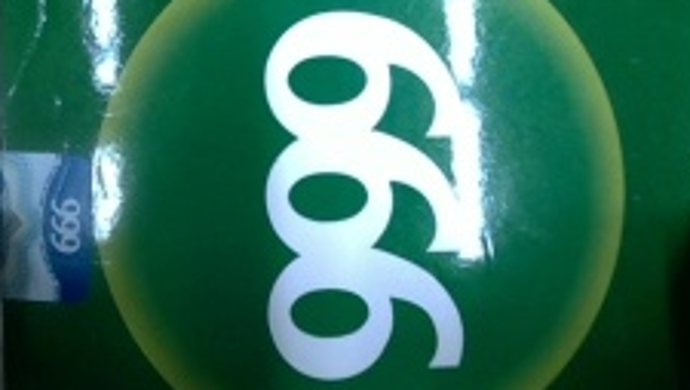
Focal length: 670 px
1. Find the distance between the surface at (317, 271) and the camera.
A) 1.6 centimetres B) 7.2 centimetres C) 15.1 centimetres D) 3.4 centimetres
B
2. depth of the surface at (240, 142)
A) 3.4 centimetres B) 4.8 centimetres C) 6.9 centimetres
C
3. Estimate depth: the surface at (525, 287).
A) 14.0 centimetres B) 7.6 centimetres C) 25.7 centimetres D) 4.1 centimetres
B
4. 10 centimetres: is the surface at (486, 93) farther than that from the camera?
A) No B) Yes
A
